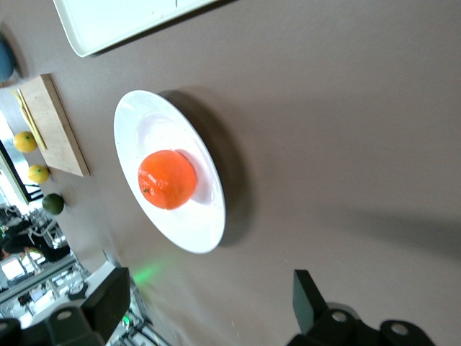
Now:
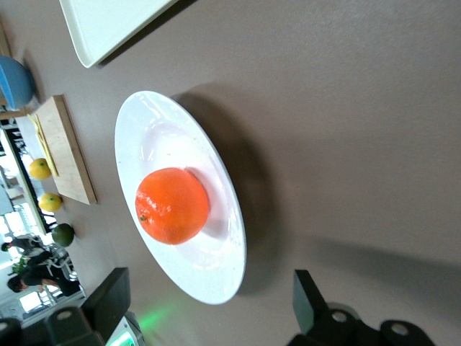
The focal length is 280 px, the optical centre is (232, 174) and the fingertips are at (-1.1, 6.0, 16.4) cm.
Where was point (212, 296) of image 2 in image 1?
[199, 247]
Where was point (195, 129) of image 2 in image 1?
[185, 124]
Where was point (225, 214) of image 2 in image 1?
[209, 186]
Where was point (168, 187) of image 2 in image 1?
[165, 167]
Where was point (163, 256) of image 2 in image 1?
[160, 219]
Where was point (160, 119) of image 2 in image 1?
[154, 111]
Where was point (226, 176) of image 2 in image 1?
[209, 159]
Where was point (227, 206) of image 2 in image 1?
[211, 180]
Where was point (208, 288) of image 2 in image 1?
[196, 242]
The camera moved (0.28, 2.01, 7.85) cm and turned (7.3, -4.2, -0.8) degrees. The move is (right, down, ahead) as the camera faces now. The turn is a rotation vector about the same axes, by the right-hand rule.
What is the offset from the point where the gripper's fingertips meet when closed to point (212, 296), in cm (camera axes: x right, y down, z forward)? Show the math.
Match in image 1: (199, 247)
Lens distortion: small, but the parallax is too slight for a reliable depth
Estimated depth ~ 28.6 cm
Right of the camera = (x - centre x) * depth / focal length = (212 - 232) * 28.6 / 280 = -2.0 cm
Down from the camera = (y - centre y) * depth / focal length = (296 - 174) * 28.6 / 280 = 12.5 cm
From the fingertips = (right, down, depth) - fingertips = (-2.0, 12.5, 28.6) - (-1.1, 6.0, 16.4) = (-0.9, 6.5, 12.2) cm
If I closed now, would that point be between the fingertips? no
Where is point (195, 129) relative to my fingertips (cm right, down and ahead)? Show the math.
Match in image 1: (185, 124)
Lens distortion: small
With the camera's turn undone = (185, 124) rotated by (-7.3, 4.2, 0.8) degrees = (207, 160)
Shift in y = 160 - 129 = 31 px
Pixels from centre = 160 - 174 = -14 px
Depth = (focal length * move down - pixels from centre * move ahead) / shift = (280 * 2.01 - (-14) * 7.85) / 31 = (562.8 - (-109.9)) / 31 = 672.7 / 31 = 21.7 cm
Right of the camera = (x - centre x) * depth / focal length = (195 - 232) * 21.7 / 280 = -2.9 cm
Down from the camera = (y - centre y) * depth / focal length = (129 - 174) * 21.7 / 280 = -3.5 cm
From the fingertips = (right, down, depth) - fingertips = (-2.9, -3.5, 21.7) - (-1.1, 6.0, 16.4) = (-1.8, -9.5, 5.3) cm
If I closed now, would that point be between the fingertips? no
